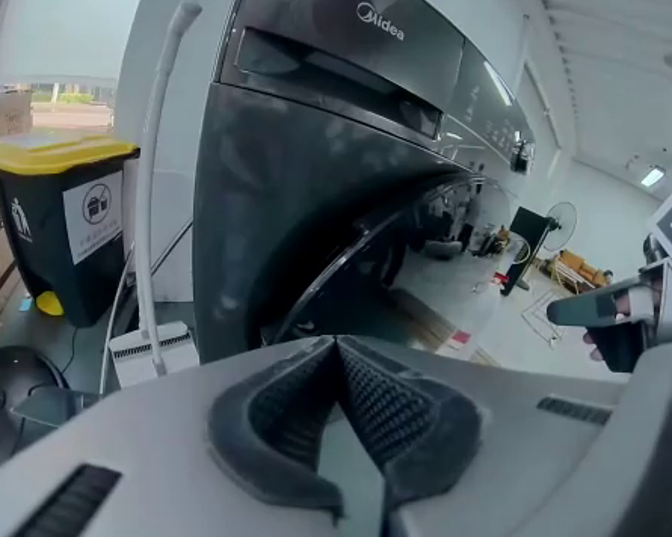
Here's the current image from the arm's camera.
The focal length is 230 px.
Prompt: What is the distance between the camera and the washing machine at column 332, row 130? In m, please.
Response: 0.149 m.

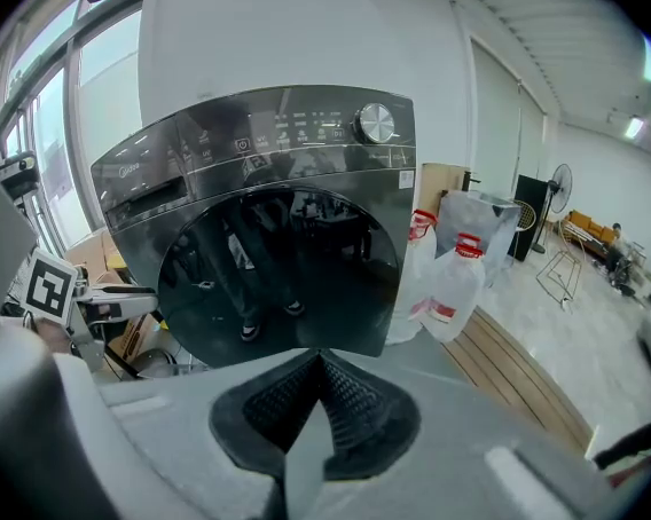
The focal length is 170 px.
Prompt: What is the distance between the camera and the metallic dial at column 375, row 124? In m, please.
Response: 0.217 m.

